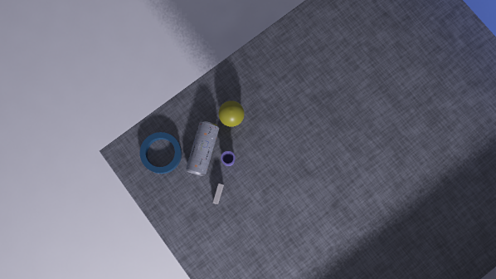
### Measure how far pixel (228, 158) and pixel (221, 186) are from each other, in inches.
approx. 3 inches

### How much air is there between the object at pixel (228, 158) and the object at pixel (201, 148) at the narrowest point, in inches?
approx. 1 inch

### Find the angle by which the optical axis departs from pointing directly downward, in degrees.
approx. 10 deg

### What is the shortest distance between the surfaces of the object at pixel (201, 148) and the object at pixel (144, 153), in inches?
approx. 1 inch

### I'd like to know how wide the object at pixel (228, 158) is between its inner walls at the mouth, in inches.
approx. 1 inch

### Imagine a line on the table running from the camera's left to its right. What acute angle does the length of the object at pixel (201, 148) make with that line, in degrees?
approx. 75 deg

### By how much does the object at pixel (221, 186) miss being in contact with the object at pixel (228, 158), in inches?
approx. 2 inches

